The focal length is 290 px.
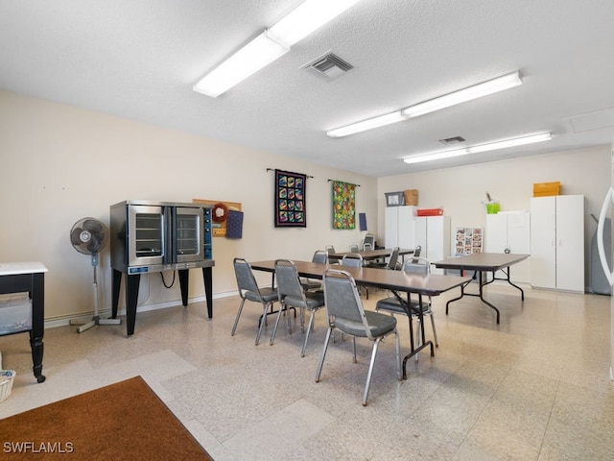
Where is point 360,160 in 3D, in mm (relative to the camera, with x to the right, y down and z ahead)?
(1266, -1653, 6945)

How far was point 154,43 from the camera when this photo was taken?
2.58m

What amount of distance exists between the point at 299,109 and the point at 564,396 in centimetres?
396

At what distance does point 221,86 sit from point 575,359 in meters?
4.50

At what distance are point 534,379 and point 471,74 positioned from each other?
2.94 metres

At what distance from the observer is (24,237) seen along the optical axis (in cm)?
357

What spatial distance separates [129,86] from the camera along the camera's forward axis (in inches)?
132

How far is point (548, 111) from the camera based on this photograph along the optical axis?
13.3 feet

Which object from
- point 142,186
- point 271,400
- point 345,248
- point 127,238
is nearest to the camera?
point 271,400

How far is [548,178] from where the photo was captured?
6242mm

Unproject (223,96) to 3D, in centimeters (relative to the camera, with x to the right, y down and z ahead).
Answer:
(-104, -165, 361)

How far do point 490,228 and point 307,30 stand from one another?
6242mm

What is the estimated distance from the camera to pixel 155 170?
4.62m

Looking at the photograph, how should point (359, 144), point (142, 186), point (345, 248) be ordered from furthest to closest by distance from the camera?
point (345, 248) > point (359, 144) > point (142, 186)

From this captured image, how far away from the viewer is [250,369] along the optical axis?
2.64m

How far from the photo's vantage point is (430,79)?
3.16 metres

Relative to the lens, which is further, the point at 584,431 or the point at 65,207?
the point at 65,207

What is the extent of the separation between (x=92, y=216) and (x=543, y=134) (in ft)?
23.6

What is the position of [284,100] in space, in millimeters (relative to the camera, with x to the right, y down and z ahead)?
(-285, -1642, 3691)

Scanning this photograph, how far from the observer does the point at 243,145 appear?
5.66m

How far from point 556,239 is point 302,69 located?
6065mm

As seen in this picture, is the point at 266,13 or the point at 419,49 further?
the point at 419,49
